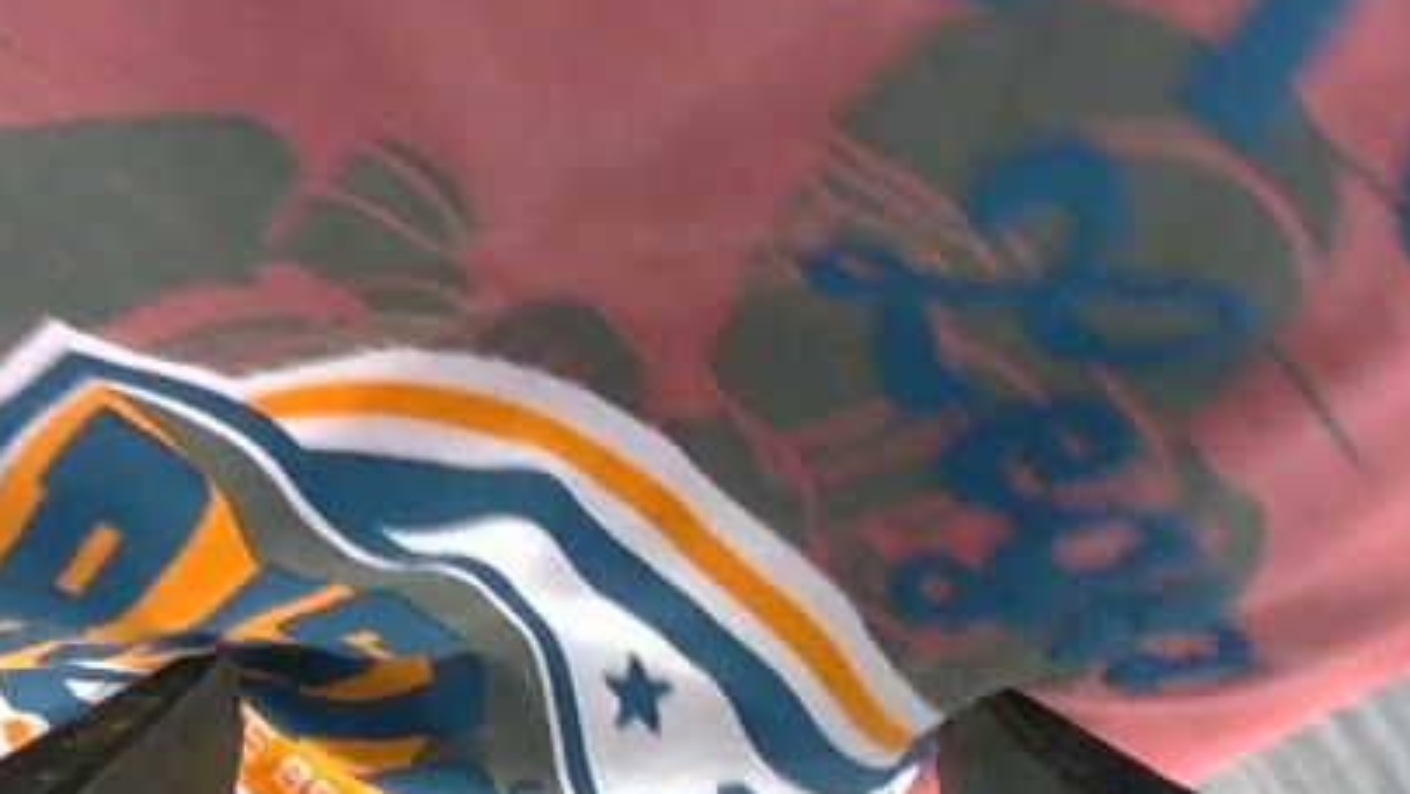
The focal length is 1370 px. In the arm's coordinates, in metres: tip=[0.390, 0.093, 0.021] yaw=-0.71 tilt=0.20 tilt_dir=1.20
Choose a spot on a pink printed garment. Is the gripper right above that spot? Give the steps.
Pink printed garment: at (537, 43)
Spot straight below the gripper: (586, 692)
Offset right in the image: about -0.002 m
Offset up in the image: about 0.076 m
Image right, in the arm's axes = (cos(yaw), sin(yaw)) = (cos(-0.71), sin(-0.71)) = (0.758, -0.652)
Image up, in the arm's axes = (-sin(yaw), cos(yaw)) = (0.652, 0.758)
Move = offset right * image right + offset up * image up = -0.002 * (0.758, -0.652) + 0.076 * (0.652, 0.758) = (0.048, 0.059) m
New position = tip + move = (0.390, 0.093) + (0.048, 0.059) = (0.438, 0.152) m
Length of the move = sqrt(0.048^2 + 0.059^2) = 0.076 m
Lined up (within 0.02 m)? 0.076 >= 0.02, so no
